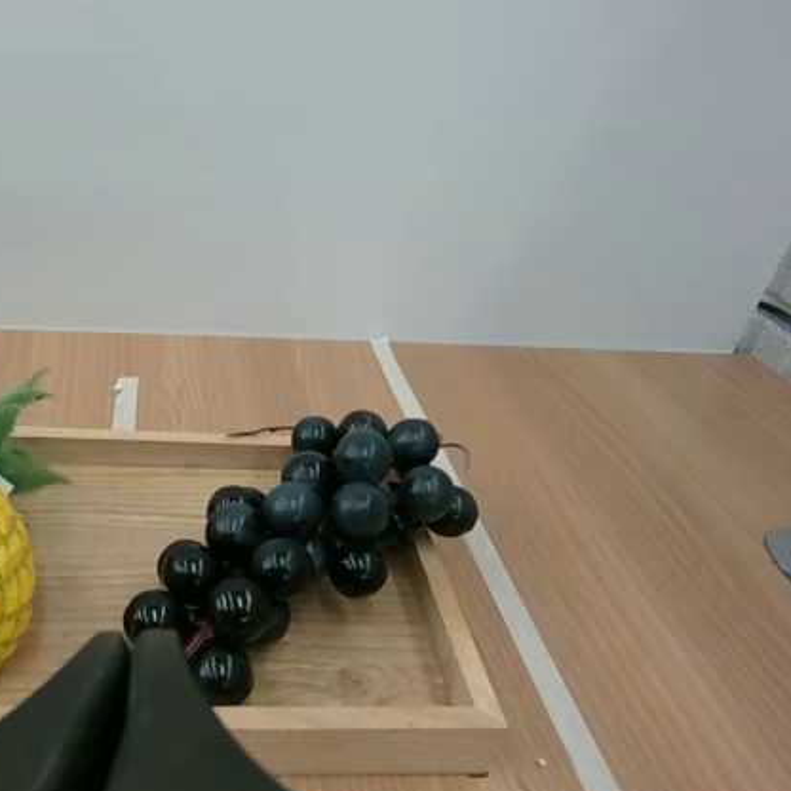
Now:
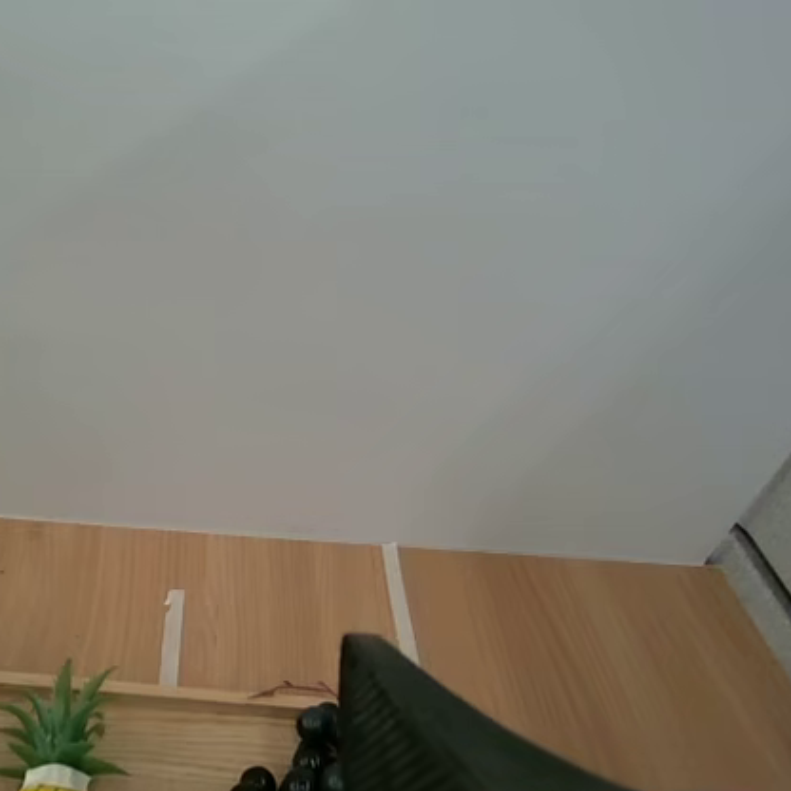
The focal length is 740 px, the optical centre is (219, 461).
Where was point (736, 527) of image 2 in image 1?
[762, 306]
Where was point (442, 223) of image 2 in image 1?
out of view
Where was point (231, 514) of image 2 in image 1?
[190, 305]
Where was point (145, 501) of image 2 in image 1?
[87, 289]
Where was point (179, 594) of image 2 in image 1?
[132, 380]
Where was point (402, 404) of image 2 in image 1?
[385, 125]
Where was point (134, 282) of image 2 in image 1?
out of view
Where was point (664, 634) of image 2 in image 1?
[709, 403]
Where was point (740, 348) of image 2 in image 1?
[769, 27]
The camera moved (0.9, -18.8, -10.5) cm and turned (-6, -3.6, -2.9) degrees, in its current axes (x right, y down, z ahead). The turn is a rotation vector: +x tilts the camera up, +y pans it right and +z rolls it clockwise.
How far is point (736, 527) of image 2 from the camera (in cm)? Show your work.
In image 1: (762, 306)
Lens distortion: small
Corrected for the turn = (762, 306) rotated by (6, 3.6, 2.9) degrees = (863, 244)
Disparity in y = 244 - 527 = -283 px
Pixels from centre = 244 - 461 = -217 px
Depth = (focal length * move down - pixels from centre * move ahead) / disparity = (740 * (-18.8) - (-217) * (-10.5)) / (-283) = (-13912 - 2278.5) / (-283) = -16190.5 / (-283) = 57.2 cm
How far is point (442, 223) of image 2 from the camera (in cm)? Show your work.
In image 1: out of view, so can't triangulate
Depth ~ 40.9 cm
